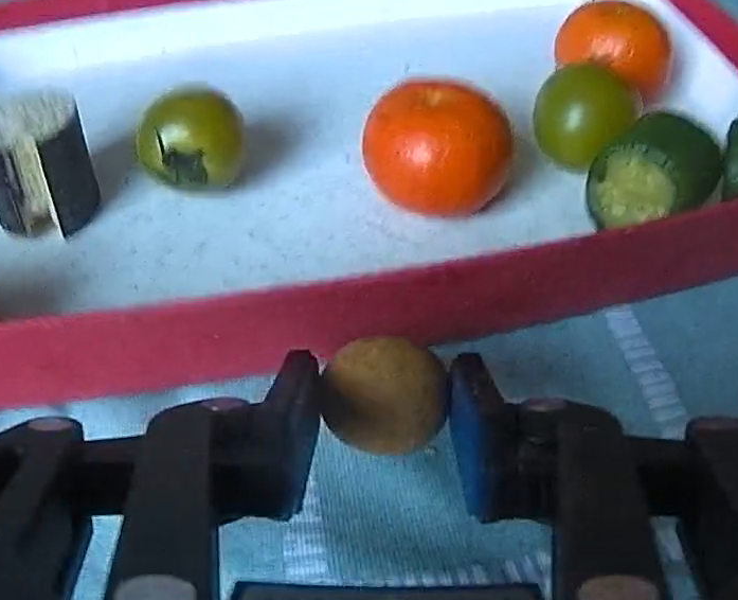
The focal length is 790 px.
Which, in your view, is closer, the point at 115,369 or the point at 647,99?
the point at 115,369

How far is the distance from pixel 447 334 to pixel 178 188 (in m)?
0.10

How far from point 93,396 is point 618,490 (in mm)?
141

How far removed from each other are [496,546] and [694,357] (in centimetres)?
7.6

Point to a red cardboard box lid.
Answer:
(310, 335)

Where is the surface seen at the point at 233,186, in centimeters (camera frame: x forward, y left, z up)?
(24.8, 4.3, 3.6)

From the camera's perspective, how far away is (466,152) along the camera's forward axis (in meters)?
0.22

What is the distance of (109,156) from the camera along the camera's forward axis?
0.853ft

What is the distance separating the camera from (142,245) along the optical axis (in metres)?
0.23

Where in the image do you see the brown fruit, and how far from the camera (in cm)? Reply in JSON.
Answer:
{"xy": [382, 394], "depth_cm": 14.0}

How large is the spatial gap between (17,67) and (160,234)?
0.439 feet

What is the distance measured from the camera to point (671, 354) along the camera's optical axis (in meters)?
0.20

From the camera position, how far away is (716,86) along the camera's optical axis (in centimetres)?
27.3

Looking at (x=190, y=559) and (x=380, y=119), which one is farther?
(x=380, y=119)

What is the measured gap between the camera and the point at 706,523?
0.09 meters

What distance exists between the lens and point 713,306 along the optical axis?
20.6 centimetres

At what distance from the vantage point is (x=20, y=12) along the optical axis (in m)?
0.29

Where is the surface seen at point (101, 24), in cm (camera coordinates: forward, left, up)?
(30.2, 11.3, 11.1)

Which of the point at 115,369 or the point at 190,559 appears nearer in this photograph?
the point at 190,559
